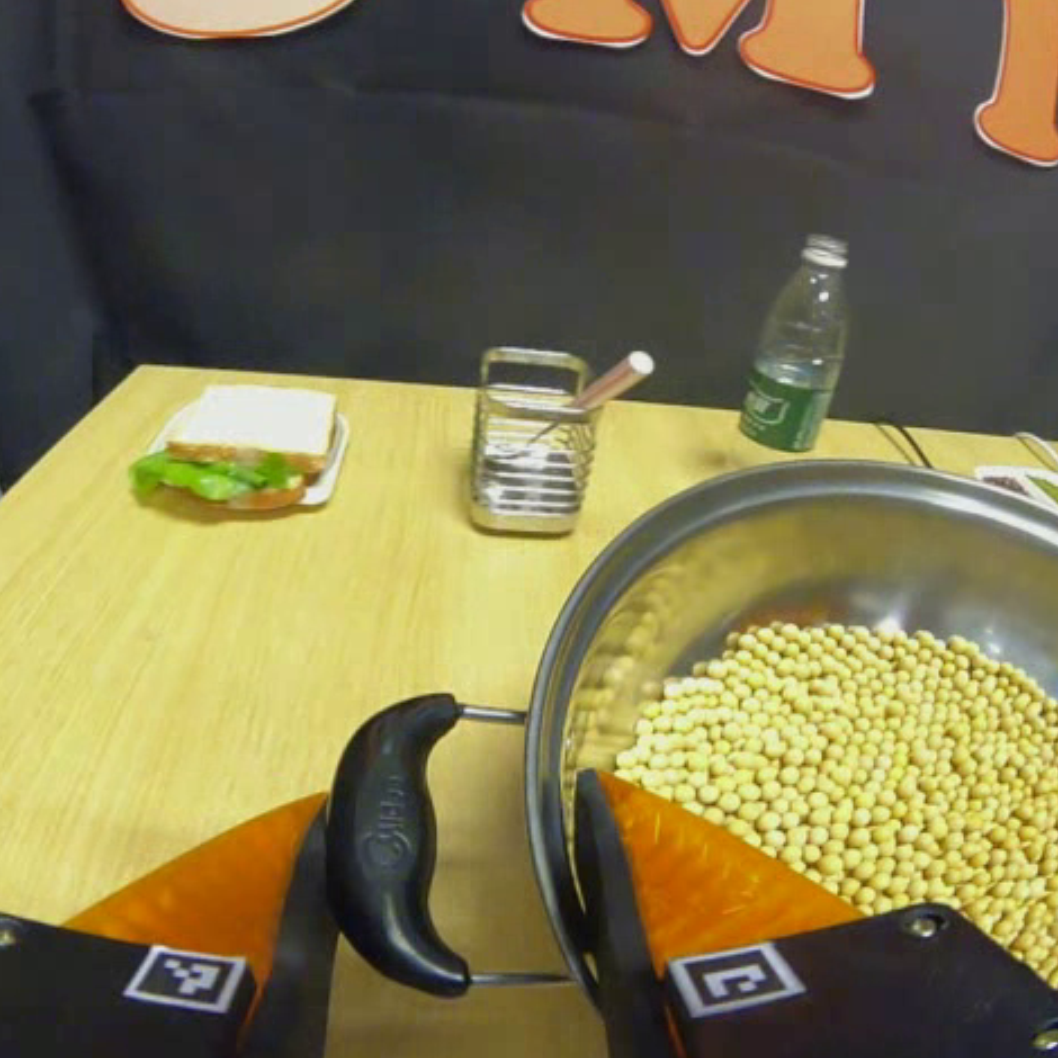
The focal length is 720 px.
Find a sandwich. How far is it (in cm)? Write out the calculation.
Pixel: (246, 444)
Edges: (165, 442), (329, 452)
Span in the image = sqrt((329 - 165)**2 + (452 - 442)**2) = 164 px
Actual span ~ 10.9 cm
Distance from the camera = focal length * actual span / span in the image = 720 * 10.9 / 164 = 47.9 cm
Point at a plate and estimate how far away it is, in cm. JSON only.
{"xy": [318, 494], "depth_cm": 48.1}
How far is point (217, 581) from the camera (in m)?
0.40
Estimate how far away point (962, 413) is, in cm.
75.0
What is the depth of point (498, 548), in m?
0.46
